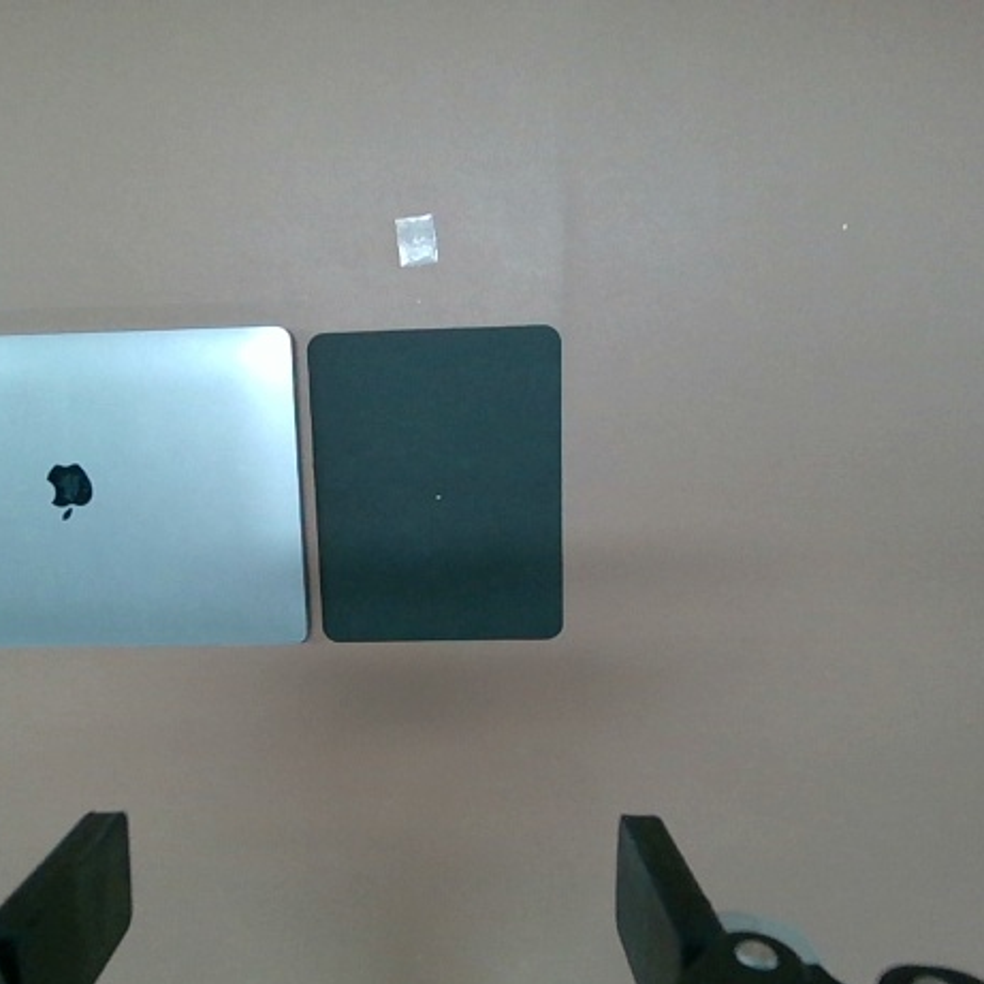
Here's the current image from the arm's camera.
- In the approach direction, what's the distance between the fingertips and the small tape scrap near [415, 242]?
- 37.3 cm
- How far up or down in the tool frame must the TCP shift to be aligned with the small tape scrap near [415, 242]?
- 20.5 cm up
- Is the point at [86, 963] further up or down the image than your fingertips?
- down
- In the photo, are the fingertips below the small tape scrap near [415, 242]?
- yes
